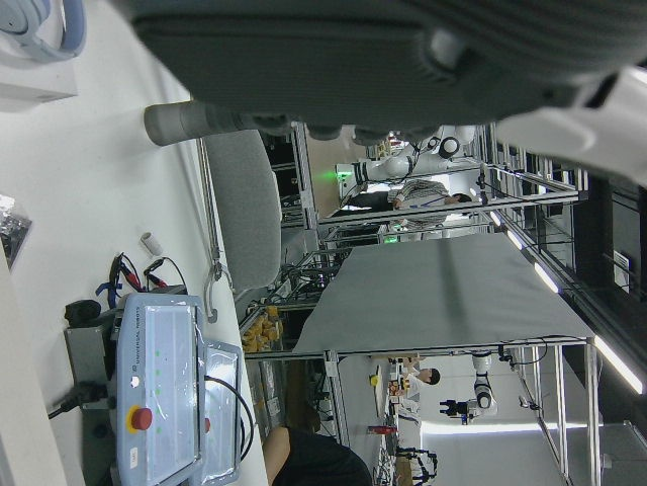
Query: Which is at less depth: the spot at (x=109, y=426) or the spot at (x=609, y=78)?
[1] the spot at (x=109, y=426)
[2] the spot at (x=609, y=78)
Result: [2]
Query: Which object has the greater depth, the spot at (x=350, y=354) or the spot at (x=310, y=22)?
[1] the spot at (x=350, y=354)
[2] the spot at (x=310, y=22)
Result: [1]
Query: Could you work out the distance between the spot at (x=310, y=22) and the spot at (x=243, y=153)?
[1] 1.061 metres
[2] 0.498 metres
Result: [1]
